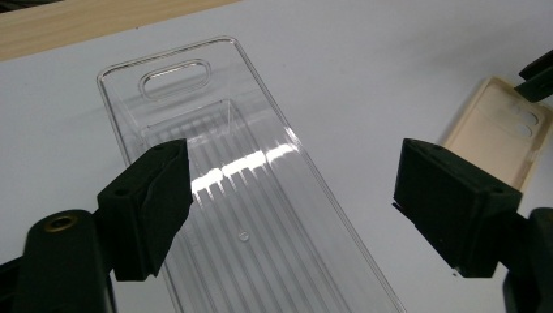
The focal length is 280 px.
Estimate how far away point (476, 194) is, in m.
0.069
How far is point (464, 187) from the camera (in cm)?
7.2
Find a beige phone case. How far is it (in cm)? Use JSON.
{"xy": [500, 133], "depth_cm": 29.8}
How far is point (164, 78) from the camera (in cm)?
27.4
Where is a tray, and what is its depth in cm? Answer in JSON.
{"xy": [269, 254], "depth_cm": 21.7}
